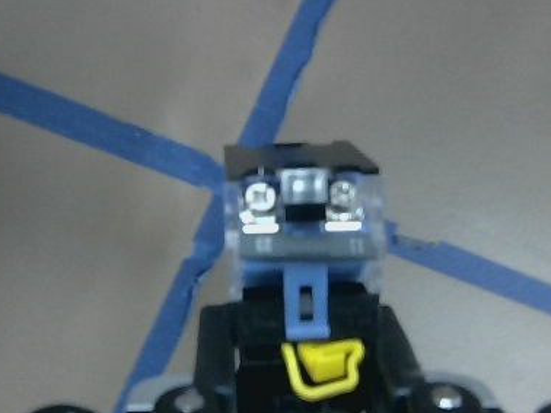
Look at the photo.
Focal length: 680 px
(1) I'd like the distance from the camera to pixel column 267, row 162.
Solution: Approximately 5.9in.
(2) what depth is pixel column 77, row 184 at
Solution: The depth is 7.2in.
(3) Which of pixel column 280, row 12 and pixel column 229, row 237 is the camera farther from?
Solution: pixel column 280, row 12
(4) Is pixel column 212, row 60 in excess of 10in from the lens? Return a boolean.
Solution: false
(5) Estimate how far pixel column 229, row 237 lies from pixel column 140, row 162 in the physical scene.
Solution: It's about 2.0in.
(6) Estimate the distance from the camera to pixel column 155, row 167.
Solution: About 7.3in from the camera.
